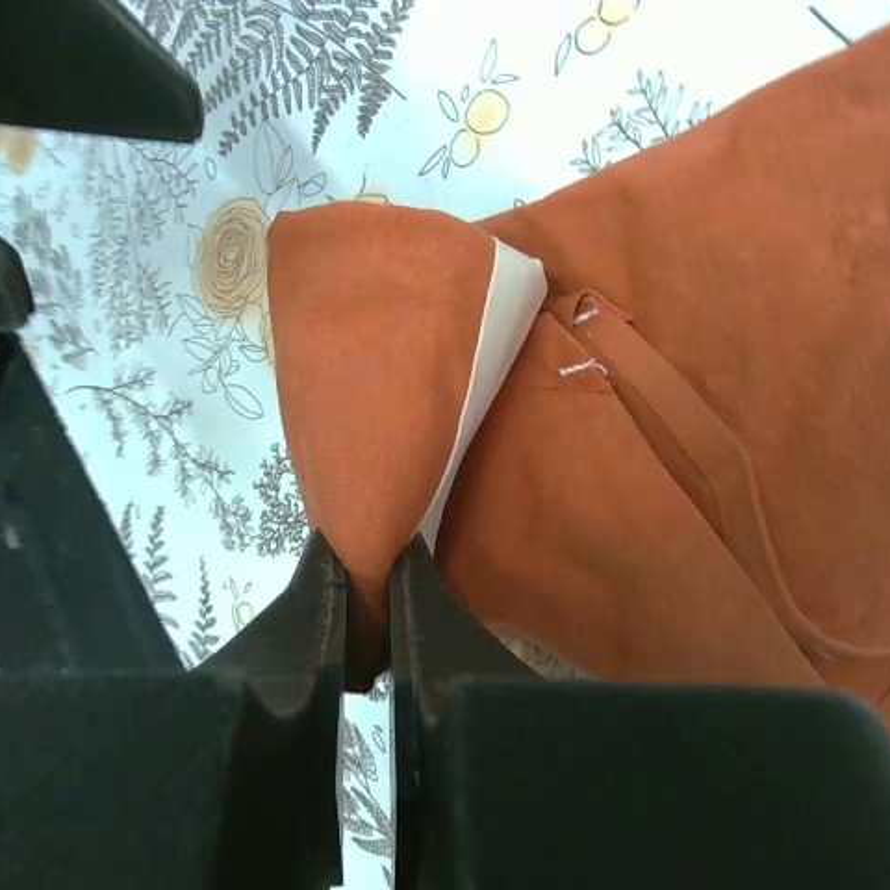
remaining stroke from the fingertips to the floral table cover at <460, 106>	107 mm
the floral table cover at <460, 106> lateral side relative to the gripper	right
